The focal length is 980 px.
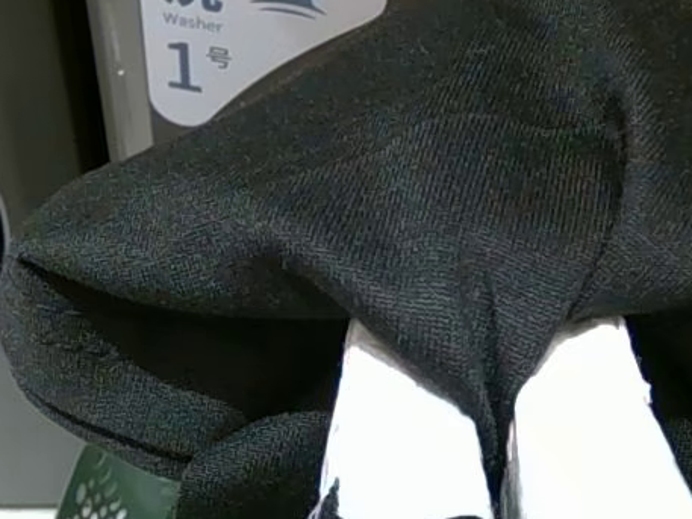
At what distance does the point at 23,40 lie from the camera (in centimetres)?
69.4

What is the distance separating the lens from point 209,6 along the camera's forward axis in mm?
611

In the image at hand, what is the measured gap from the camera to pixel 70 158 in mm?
790

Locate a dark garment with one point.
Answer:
(511, 188)

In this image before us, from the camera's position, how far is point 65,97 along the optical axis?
0.748 meters
